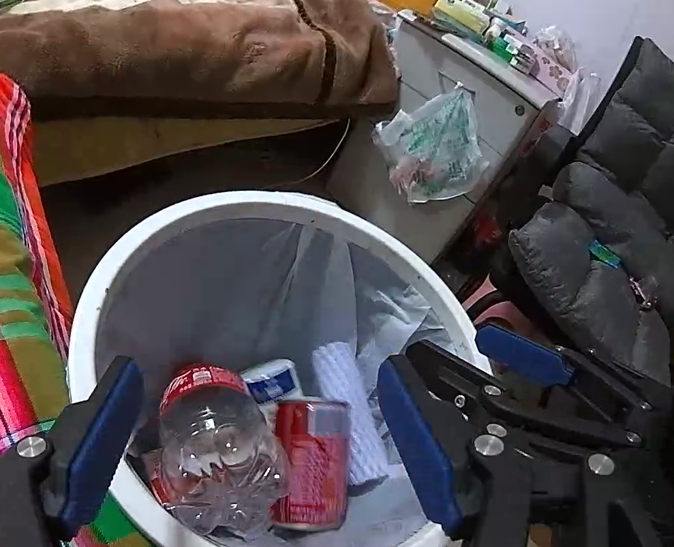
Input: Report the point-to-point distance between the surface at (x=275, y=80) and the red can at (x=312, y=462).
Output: Roughly 68.7 cm
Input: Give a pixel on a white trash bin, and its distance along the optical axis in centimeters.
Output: (x=105, y=278), 18.0 cm
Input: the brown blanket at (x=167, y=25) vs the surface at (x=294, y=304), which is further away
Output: The brown blanket at (x=167, y=25)
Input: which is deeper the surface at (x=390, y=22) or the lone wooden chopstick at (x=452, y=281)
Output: No lone wooden chopstick in view, so I can't say.
